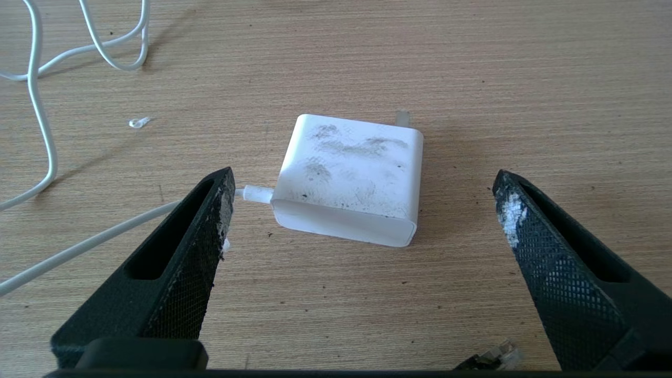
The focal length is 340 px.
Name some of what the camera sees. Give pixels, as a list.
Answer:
- adapter [350,178]

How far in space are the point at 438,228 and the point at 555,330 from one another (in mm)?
63

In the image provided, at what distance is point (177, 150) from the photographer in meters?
0.169

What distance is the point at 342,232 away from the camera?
0.451ft

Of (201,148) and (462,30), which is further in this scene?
(462,30)

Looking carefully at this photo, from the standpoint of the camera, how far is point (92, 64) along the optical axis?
8.17 inches

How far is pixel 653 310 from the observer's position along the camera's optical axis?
6.3cm

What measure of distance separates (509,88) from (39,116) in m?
0.244

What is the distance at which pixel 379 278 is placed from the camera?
0.434 ft

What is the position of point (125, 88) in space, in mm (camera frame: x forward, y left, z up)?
(195, 121, 62)

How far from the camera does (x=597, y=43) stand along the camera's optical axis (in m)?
0.192

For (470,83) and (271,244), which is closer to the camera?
(271,244)

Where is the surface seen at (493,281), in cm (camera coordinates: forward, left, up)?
(12.9, -6.0, -3.2)

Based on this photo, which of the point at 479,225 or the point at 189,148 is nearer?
the point at 479,225

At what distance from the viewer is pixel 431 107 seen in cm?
17.4

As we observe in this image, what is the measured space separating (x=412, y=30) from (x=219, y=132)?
12.9 centimetres

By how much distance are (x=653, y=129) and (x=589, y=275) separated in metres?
0.141

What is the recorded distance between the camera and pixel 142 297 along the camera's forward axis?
0.065 metres
